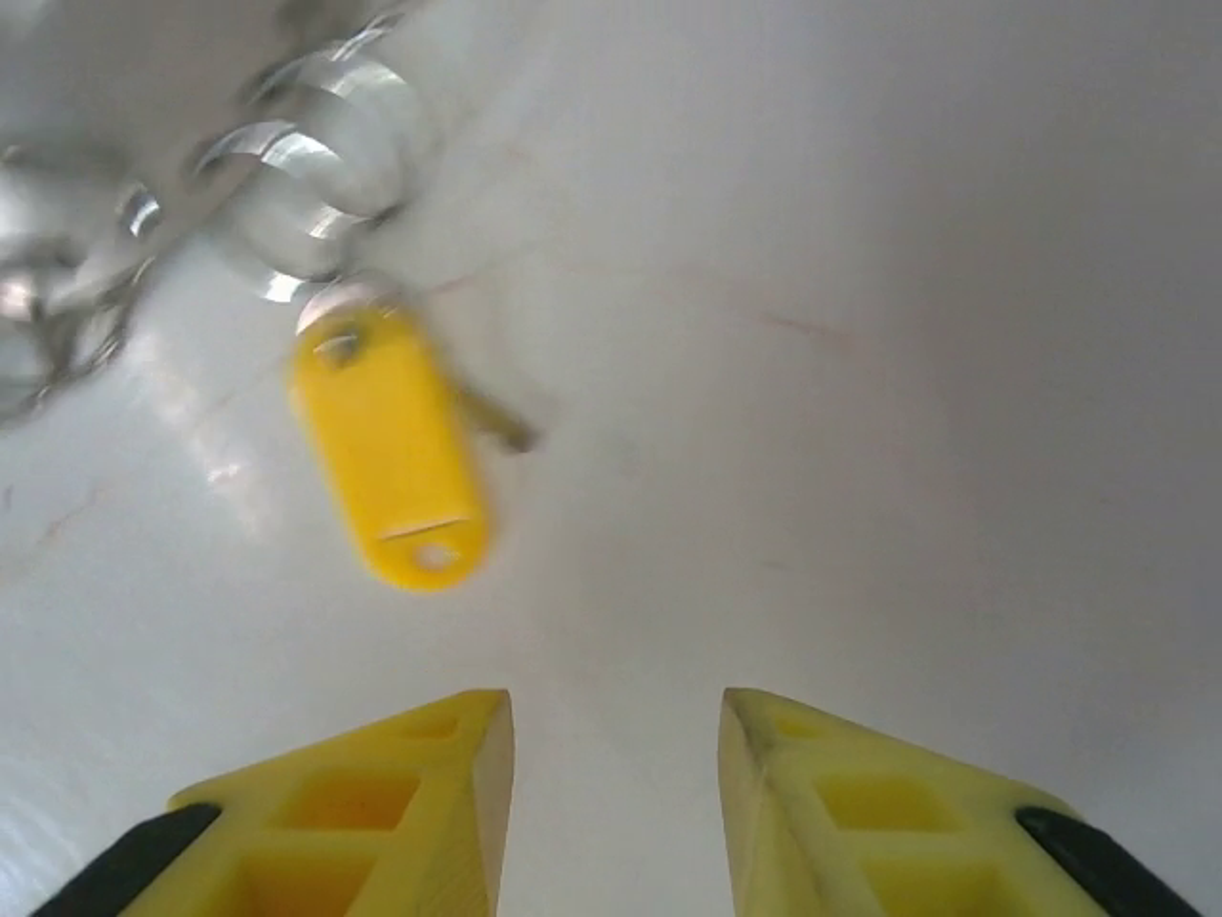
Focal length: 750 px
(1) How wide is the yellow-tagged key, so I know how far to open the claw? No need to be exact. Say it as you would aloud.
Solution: Two centimetres.
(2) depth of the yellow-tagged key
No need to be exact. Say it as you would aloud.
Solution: Eleven centimetres.
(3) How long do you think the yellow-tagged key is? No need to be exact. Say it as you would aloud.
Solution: Five centimetres.
